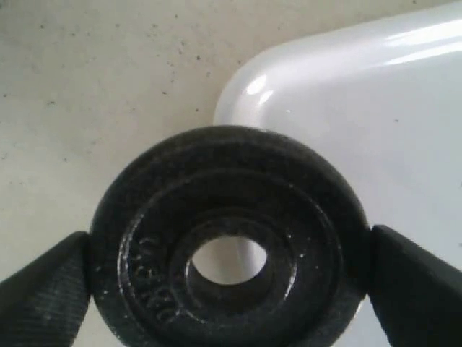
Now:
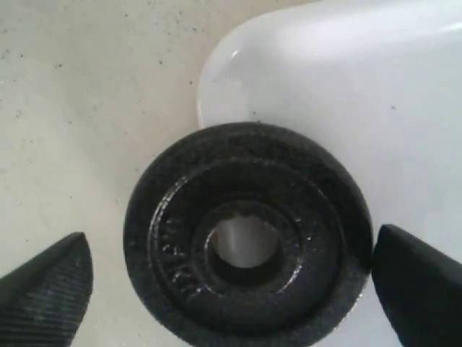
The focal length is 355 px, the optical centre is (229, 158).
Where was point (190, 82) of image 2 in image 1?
[197, 110]
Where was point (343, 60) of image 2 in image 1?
[345, 83]
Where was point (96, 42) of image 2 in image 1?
[92, 75]
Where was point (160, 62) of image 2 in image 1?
[164, 92]
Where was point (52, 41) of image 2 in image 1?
[40, 77]
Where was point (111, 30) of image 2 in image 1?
[108, 62]
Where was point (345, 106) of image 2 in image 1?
[348, 125]
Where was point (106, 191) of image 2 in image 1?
hidden
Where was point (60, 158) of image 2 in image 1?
[56, 198]
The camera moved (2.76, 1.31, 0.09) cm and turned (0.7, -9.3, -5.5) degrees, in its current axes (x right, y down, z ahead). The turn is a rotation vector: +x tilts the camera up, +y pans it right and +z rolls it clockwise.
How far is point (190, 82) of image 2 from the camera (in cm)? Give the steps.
In image 1: (197, 110)
Lens distortion: small
Corrected for the turn = (197, 110) rotated by (-0.7, 9.3, 5.5) degrees = (259, 114)
Parallax in x = 259 - 190 = 69 px
Pixels from centre = 259 - 229 = 30 px
Depth = (focal length × move right - pixels from centre × move ahead) / parallax = (355 × 2.76 - 30 × 0.09) / 69 = (979.8 - 2.7) / 69 = 977.1 / 69 = 14.2 cm
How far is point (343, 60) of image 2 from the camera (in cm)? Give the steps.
In image 1: (345, 83)
Lens distortion: small
Corrected for the turn = (345, 83) rotated by (-0.7, 9.3, 5.5) degrees = (420, 97)
Parallax in x = 420 - 343 = 77 px
Pixels from centre = 420 - 229 = 191 px
Depth = (focal length × move right - pixels from centre × move ahead) / parallax = (355 × 2.76 - 191 × 0.09) / 77 = (979.8 - 17.19) / 77 = 962.61 / 77 = 12.5 cm
